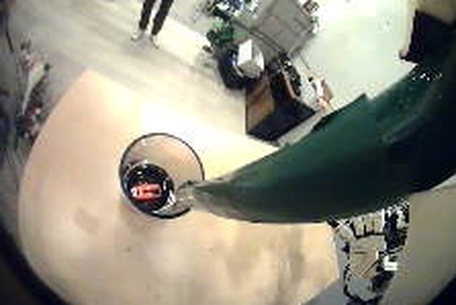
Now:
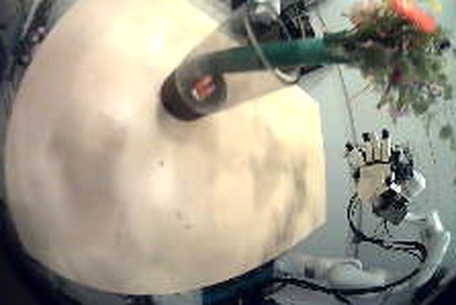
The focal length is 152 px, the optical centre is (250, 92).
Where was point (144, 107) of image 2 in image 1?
[109, 205]
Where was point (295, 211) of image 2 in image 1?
[289, 282]
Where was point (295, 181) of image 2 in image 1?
[286, 254]
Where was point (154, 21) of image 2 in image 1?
[113, 125]
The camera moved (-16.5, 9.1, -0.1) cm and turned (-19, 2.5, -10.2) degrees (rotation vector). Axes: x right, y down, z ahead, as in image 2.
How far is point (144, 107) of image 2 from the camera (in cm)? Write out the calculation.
In image 1: (109, 205)
Lens distortion: too large to triangulate
Depth ≈ 25.8 cm
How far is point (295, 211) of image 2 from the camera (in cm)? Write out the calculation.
In image 1: (289, 282)
Lens distortion: too large to triangulate
Depth ≈ 49.0 cm
